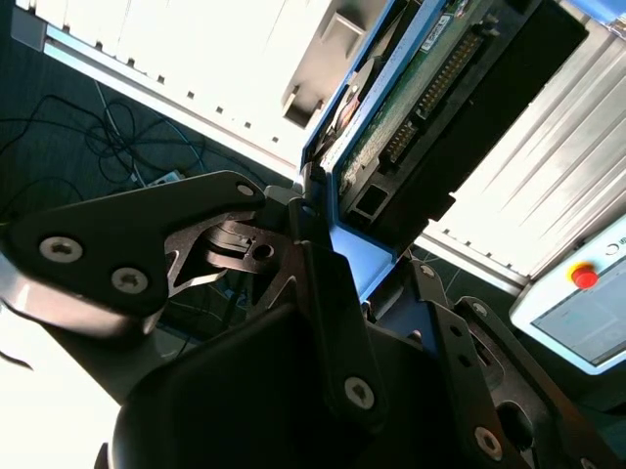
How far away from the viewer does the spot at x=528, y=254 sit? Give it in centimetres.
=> roughly 57.8cm
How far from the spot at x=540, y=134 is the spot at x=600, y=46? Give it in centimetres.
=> roughly 10.8cm
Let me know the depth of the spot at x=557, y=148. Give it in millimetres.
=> roughly 496mm
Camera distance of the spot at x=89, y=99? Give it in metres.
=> roughly 1.329m
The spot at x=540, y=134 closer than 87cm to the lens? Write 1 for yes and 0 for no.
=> 1
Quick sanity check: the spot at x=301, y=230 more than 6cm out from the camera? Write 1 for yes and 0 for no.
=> 1
